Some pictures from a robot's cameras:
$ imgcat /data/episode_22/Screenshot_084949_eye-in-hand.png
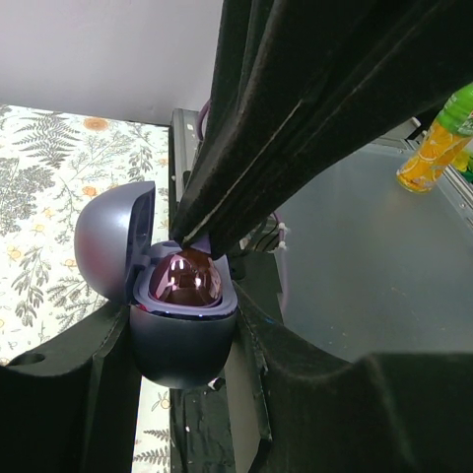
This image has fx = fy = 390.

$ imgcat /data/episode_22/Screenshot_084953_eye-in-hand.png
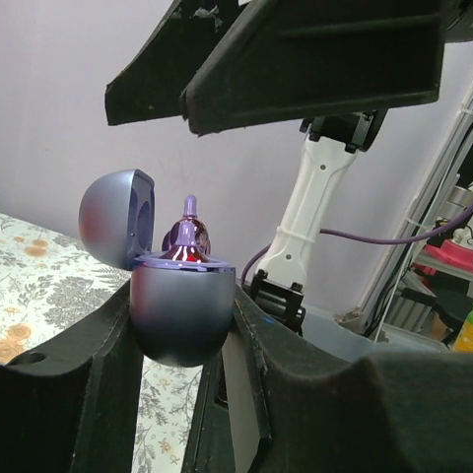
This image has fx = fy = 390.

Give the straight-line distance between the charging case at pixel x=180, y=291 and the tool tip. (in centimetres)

6.1 centimeters

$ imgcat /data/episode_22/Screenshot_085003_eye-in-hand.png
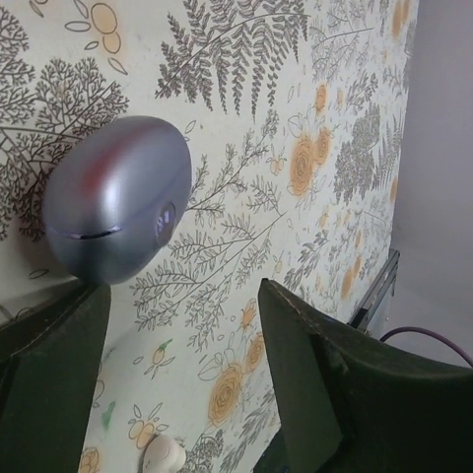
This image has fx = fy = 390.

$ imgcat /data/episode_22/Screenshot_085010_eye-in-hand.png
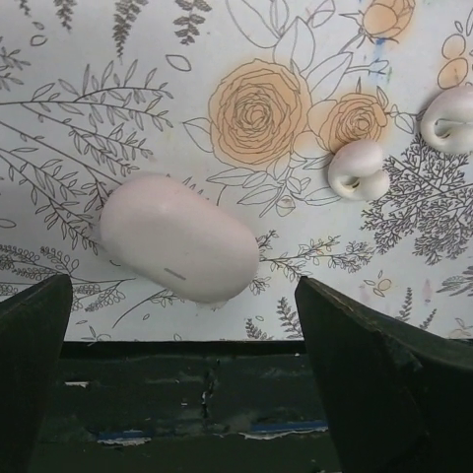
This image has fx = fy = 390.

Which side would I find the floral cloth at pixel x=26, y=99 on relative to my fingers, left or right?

left

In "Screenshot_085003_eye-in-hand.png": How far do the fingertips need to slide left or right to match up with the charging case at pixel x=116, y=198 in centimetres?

left: 1.8 centimeters

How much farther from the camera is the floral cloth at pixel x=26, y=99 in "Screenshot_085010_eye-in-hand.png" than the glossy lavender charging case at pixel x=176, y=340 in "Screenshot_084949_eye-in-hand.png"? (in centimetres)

4.1 centimeters

